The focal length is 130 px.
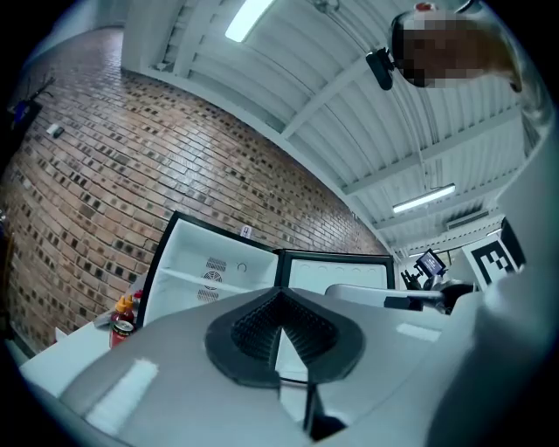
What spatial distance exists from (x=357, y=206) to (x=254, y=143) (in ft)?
8.17

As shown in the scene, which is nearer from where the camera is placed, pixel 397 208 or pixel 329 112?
pixel 329 112

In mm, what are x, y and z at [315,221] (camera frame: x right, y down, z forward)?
(397, -20, 1408)

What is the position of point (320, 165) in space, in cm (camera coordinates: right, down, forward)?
(71.9, -100.3, 211.4)

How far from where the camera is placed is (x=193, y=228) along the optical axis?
374 mm

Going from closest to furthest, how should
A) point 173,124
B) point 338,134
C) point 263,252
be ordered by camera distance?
point 263,252
point 173,124
point 338,134

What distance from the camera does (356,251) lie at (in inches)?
76.08

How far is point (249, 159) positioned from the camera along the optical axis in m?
1.07

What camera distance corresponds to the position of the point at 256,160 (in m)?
1.12

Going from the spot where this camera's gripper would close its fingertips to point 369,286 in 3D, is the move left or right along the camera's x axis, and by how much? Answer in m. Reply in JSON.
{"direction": "right", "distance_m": 0.286}

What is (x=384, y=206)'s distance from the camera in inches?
104.50

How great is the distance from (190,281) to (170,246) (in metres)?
0.22

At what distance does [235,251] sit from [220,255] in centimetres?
11.8

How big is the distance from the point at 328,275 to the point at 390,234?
4.48 meters

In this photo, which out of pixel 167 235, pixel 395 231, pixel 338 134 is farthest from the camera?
pixel 395 231

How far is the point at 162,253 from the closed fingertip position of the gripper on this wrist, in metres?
0.38

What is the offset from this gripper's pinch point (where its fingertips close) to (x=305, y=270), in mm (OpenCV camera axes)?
(81, 109, 323)

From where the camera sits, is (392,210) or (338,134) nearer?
(338,134)

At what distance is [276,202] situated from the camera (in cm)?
111.4

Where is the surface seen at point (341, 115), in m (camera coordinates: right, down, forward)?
(0.802, -1.404, 1.335)

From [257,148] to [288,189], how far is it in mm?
505

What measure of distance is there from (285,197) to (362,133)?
5.028 feet

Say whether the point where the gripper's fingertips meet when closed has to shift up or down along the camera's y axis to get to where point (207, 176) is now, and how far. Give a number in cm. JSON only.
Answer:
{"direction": "up", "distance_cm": 36.5}

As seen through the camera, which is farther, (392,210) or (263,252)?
(392,210)

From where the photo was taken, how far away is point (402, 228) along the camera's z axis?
118.07 inches

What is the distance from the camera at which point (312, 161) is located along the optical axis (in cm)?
200.2

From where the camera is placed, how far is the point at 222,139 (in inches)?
37.32
